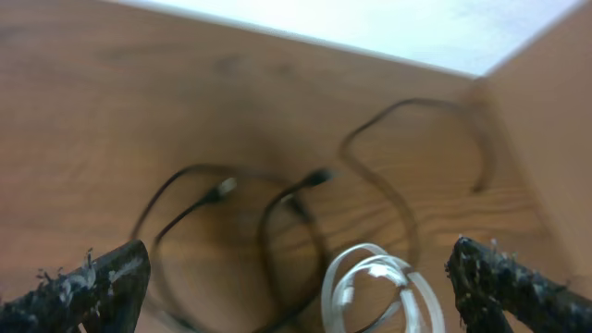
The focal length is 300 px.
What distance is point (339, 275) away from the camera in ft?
1.110

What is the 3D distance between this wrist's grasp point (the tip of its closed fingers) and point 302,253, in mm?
249

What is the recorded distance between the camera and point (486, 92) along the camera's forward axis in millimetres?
641

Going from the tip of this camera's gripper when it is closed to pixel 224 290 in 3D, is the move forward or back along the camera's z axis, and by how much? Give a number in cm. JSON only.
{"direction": "forward", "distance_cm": 19.6}

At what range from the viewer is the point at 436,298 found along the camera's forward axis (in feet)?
1.209

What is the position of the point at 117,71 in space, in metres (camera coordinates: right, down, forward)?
(-0.211, -0.113, 0.358)

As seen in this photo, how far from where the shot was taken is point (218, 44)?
1.424ft

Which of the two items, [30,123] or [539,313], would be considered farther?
[30,123]

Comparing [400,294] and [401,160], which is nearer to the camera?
[400,294]

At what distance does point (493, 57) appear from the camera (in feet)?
1.965

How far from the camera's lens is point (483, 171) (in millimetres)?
517

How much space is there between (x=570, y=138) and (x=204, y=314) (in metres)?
0.621

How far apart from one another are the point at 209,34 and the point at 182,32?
37 millimetres

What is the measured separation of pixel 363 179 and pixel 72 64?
0.384 m

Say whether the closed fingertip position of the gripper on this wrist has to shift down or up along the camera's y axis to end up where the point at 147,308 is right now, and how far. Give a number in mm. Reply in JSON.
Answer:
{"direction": "down", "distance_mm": 92}

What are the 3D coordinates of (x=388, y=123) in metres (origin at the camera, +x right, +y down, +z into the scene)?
(0.155, -0.068, 0.485)

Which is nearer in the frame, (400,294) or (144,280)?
(144,280)

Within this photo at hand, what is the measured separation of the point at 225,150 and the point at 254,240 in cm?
11.4

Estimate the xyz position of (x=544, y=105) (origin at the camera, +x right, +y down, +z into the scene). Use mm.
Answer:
(454, -107, 537)

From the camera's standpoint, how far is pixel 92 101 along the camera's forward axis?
33.1 centimetres

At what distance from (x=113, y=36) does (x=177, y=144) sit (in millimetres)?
174

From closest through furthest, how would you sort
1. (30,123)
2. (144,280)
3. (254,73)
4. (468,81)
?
(144,280) < (30,123) < (254,73) < (468,81)

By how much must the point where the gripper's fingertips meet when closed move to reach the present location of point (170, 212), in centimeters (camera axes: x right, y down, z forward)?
(-12.6, 1.3, 21.2)

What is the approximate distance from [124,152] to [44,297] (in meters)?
0.289

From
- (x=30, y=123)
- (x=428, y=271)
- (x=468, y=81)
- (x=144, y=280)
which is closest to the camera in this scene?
(x=144, y=280)

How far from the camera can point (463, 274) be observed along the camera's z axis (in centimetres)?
8.7

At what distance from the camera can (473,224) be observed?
0.449 metres
